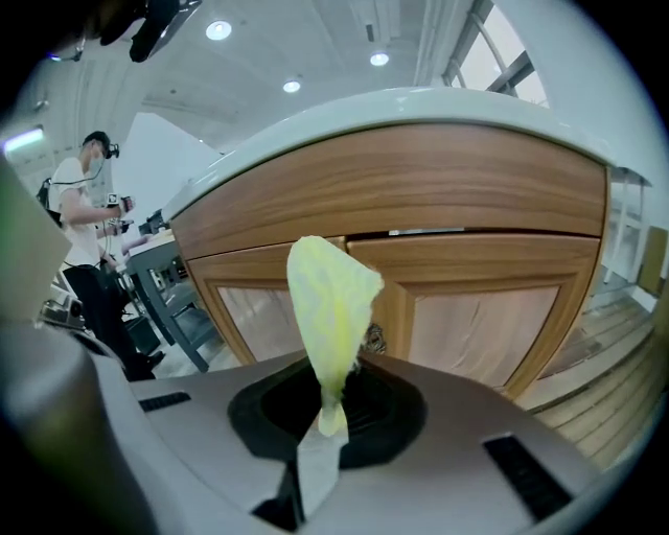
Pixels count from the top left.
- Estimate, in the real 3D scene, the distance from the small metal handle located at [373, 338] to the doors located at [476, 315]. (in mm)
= 98
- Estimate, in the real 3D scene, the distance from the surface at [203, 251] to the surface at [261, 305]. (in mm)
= 112
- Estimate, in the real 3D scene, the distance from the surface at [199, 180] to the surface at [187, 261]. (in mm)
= 150
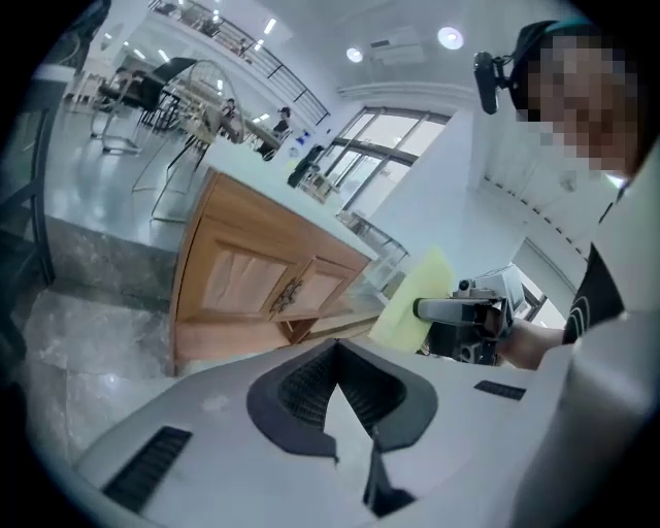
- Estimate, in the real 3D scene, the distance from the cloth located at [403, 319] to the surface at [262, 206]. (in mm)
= 268
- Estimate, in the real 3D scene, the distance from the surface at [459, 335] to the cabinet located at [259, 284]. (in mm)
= 404
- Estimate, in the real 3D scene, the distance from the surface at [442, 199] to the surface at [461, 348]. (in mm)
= 2990
